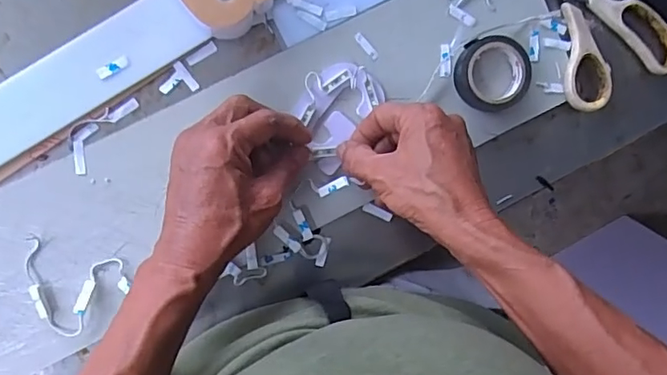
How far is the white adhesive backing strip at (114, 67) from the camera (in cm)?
40.7
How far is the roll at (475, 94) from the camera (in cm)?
43.9
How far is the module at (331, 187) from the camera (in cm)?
42.0
